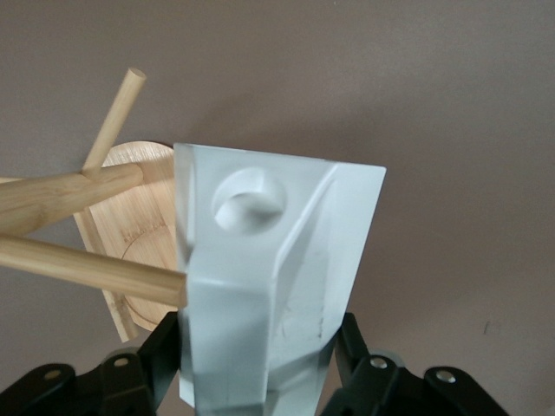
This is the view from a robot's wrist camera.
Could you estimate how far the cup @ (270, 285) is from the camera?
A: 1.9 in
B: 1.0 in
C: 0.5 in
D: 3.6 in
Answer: D
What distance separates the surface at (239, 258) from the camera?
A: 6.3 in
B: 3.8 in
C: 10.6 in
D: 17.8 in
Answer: B
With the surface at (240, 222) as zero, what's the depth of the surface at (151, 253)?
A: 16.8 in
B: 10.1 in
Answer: B
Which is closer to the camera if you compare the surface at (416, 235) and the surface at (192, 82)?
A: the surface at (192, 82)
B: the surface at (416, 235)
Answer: A
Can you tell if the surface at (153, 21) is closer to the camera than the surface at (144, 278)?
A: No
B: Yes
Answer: A
